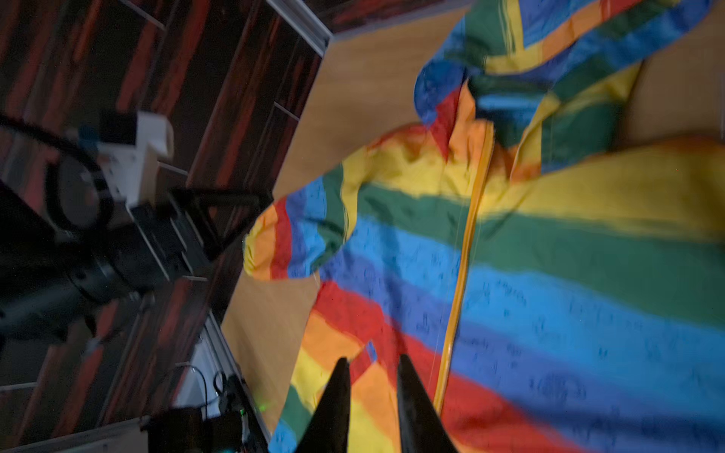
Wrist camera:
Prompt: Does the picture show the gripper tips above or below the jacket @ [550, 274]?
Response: below

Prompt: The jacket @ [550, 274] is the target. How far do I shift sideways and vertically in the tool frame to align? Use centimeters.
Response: right by 15.7 cm, then down by 4.4 cm

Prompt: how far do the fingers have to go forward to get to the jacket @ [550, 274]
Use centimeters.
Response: 11.5 cm

